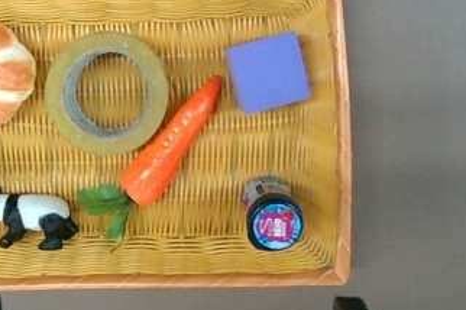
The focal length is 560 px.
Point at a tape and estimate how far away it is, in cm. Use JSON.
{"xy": [93, 139], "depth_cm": 50.7}
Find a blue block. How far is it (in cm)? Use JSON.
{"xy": [267, 67], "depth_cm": 48.9}
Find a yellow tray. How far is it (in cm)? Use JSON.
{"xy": [187, 241], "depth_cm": 56.1}
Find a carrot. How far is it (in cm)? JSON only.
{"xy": [151, 170], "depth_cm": 52.5}
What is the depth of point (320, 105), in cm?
51.8
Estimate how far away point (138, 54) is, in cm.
49.9
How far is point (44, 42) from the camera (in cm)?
54.8
